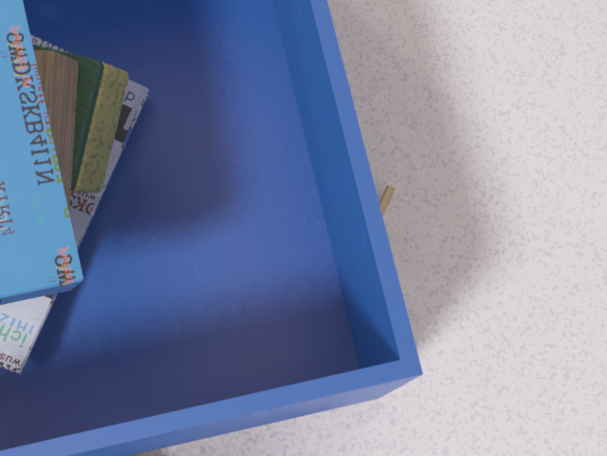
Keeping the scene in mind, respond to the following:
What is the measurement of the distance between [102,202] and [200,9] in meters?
0.132

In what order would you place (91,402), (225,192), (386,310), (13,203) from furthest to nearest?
(225,192)
(91,402)
(13,203)
(386,310)

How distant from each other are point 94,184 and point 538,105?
260 mm

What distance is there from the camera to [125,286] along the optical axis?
0.448m

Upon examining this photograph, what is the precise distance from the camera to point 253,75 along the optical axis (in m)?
0.480

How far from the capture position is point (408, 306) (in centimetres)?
44.8

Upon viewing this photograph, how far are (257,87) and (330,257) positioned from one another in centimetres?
11.1

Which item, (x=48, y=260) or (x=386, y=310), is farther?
(x=48, y=260)

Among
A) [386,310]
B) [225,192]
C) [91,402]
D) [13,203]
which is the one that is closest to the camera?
[386,310]

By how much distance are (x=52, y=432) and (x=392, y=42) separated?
295 millimetres

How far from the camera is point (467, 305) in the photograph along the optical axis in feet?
1.471

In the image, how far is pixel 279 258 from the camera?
45.2cm

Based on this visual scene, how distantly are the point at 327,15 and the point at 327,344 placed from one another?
19.7cm

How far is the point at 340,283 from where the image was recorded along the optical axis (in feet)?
1.445

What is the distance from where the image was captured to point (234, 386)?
435 millimetres

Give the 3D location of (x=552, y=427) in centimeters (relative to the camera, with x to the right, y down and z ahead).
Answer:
(13.3, 10.6, 43.2)

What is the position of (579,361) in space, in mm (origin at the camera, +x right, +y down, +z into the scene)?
(151, 73, 441)

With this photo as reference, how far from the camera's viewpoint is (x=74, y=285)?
0.321 m

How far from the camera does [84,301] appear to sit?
44.6cm

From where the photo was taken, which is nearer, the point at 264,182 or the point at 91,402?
the point at 91,402

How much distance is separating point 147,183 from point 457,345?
19.7cm

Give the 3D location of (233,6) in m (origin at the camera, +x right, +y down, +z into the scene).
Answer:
(-0.042, -0.135, 0.492)

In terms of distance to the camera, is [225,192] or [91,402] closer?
[91,402]
